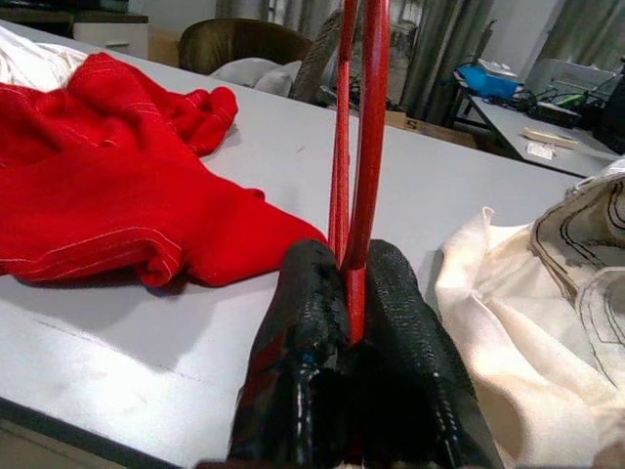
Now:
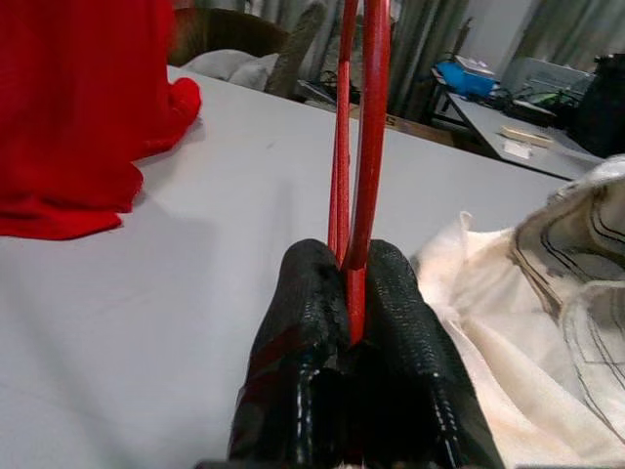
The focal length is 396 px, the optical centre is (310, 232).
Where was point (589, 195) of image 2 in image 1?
[606, 190]
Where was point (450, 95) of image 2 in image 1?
[472, 98]
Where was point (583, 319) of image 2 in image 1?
[599, 303]
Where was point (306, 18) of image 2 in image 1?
[328, 26]
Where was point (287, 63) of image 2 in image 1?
[310, 69]
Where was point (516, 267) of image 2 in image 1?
[536, 258]
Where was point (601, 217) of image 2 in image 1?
[617, 210]
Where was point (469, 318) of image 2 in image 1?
[491, 299]
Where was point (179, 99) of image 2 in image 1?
[217, 106]
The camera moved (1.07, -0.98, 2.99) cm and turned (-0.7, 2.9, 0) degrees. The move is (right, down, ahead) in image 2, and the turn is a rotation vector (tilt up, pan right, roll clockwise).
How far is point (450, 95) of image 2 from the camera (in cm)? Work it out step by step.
In image 1: (472, 98)
Lens distortion: small
With the camera's turn undone = (472, 98) rotated by (0.7, -2.9, 0) degrees = (450, 95)
Shift in x = 450 − 450 = 0 px, too small to triangulate
Estimated depth ≈ 130.6 cm
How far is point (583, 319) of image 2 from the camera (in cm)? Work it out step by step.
In image 1: (599, 303)
Lens distortion: small
With the camera's turn undone = (599, 303) rotated by (0.7, -2.9, 0) degrees = (569, 296)
Shift in y = 296 − 319 = -23 px
Pixels from centre = 296 − 232 = 64 px
Depth = (focal length × move down − pixels from centre × move ahead) / shift = (396 × (-0.98) − 64 × 2.99) / (-23) = (-388.08 − 191.36) / (-23) = -579.44 / (-23) = 25.2 cm
